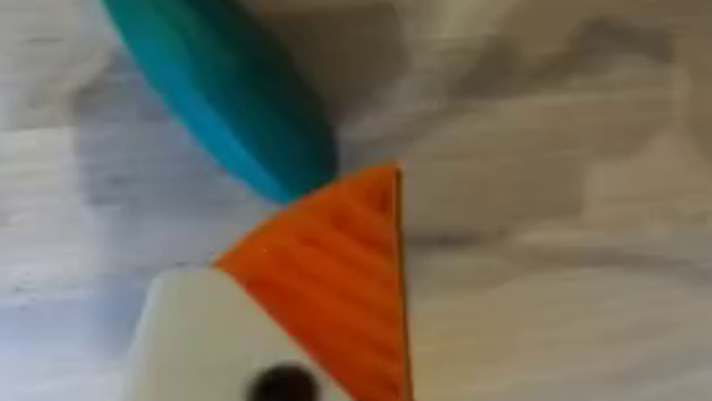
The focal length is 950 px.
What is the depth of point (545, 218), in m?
0.33
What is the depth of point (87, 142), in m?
0.27
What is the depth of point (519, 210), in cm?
32.2
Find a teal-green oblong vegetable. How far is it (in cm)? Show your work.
Location: (210, 58)
Edges: (166, 104), (258, 19)
Span in pixels = √((258 - 166)² + (104 - 19)²) = 125 px
Real span ≈ 3.3 cm
Distance from the camera = focal length × real span / span in pixels = 950 × 3.3 / 125 = 25.1 cm
